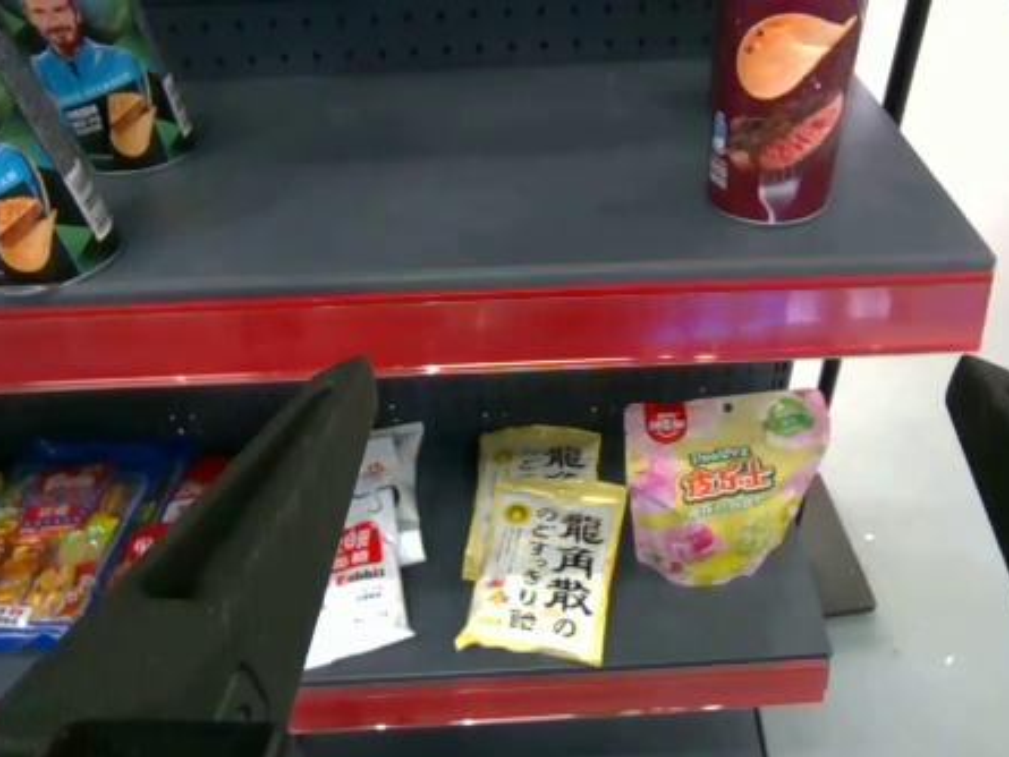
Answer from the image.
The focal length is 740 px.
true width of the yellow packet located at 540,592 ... 123 mm
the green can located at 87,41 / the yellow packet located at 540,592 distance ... 535 mm
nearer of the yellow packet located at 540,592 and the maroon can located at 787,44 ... the maroon can
